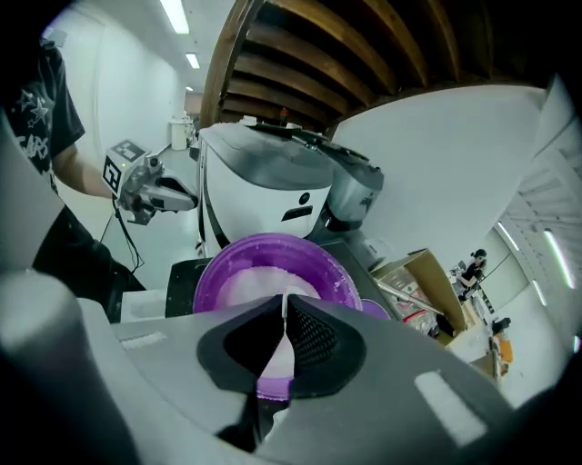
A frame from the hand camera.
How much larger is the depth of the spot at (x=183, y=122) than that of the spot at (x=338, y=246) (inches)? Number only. 82.4
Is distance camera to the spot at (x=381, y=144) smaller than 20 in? No
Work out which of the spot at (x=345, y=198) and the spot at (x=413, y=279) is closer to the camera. spot at (x=413, y=279)
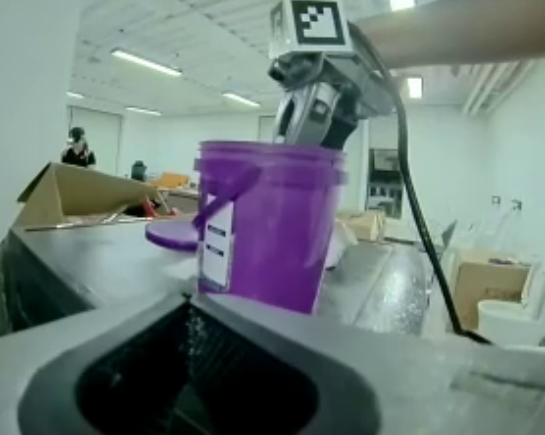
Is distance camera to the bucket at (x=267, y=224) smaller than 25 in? Yes
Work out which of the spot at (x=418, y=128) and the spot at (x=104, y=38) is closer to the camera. spot at (x=104, y=38)
